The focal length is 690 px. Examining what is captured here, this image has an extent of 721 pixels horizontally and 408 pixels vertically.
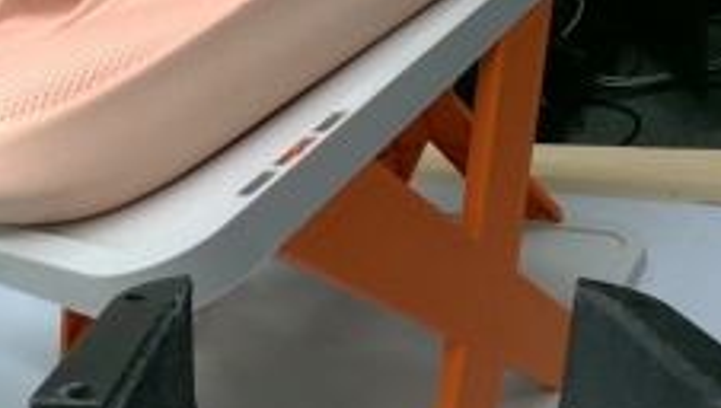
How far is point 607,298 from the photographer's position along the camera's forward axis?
0.093m

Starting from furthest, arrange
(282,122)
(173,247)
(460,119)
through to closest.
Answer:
(460,119), (282,122), (173,247)

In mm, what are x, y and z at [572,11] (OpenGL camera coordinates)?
(545, 494, -1897)

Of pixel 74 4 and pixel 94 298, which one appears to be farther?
pixel 74 4

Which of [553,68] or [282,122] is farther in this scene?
[553,68]

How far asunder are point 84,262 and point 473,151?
4.90 inches

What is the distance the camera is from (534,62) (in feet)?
0.768

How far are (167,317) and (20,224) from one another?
101mm

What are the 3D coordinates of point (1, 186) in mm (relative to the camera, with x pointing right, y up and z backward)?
(-79, 4, -147)

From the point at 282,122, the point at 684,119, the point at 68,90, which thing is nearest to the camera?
the point at 68,90

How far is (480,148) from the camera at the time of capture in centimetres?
21.6

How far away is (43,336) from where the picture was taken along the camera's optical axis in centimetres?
46.4

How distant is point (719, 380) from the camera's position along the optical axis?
0.235ft

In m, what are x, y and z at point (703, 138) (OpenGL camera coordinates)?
(0.793, 0.146, -1.689)

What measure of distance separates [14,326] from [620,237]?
1.353ft

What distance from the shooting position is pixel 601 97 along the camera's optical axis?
79.21 inches

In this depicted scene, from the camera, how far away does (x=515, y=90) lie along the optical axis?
225 millimetres

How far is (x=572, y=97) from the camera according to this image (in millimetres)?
1984

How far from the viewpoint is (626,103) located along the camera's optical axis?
193.4cm

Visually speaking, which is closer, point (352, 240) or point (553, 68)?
point (352, 240)

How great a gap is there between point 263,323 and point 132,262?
0.266 meters

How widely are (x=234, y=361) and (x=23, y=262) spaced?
0.227m

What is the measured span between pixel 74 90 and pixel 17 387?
337mm
